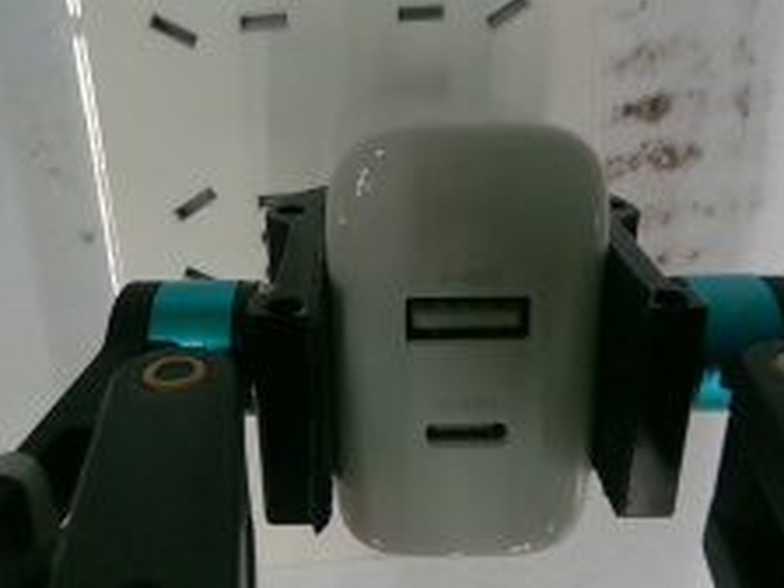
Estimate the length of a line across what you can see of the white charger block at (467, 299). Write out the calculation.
Real size: about 5.5 cm
Endpoints: (467, 124), (467, 554)
Apparent size = 554 - 124 = 430 px
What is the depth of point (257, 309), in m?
0.081
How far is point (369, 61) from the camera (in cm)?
12.4
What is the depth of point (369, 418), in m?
0.095
